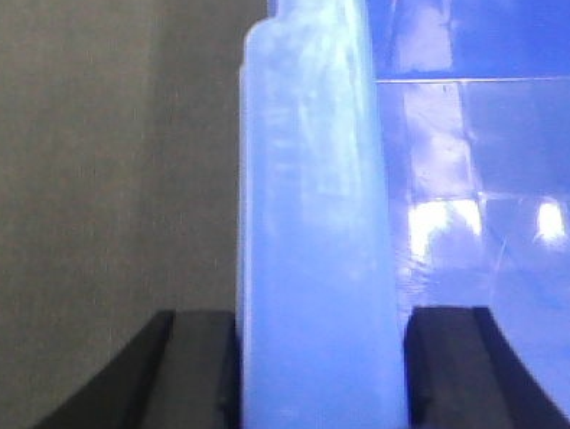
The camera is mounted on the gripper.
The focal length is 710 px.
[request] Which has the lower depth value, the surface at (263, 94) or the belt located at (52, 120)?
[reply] surface at (263, 94)
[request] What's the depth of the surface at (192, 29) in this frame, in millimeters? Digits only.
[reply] 486
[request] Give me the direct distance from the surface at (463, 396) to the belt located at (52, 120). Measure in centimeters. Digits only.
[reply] 42
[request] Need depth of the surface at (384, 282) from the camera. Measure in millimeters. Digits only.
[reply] 104
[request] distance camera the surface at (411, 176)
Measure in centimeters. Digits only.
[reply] 30
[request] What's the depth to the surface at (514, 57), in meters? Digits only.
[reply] 0.31
